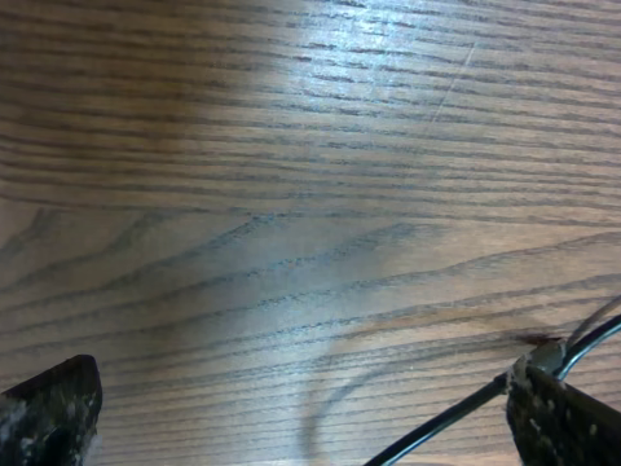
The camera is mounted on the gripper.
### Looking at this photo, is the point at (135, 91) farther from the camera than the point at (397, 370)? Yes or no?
no

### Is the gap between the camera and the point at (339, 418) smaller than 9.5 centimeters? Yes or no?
no

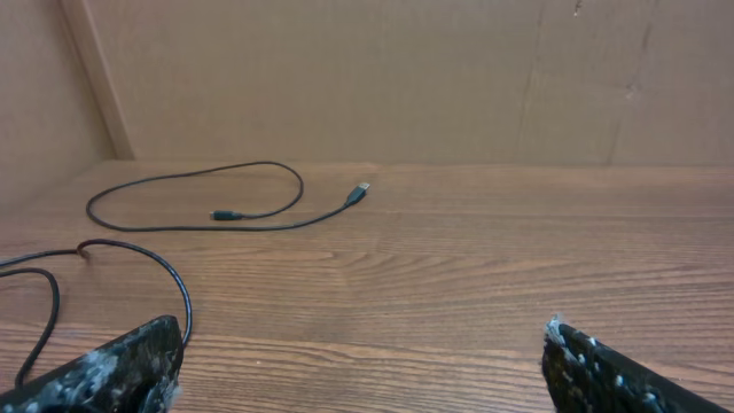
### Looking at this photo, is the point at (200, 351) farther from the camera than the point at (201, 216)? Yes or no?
no

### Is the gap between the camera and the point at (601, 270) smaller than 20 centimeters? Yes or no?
no

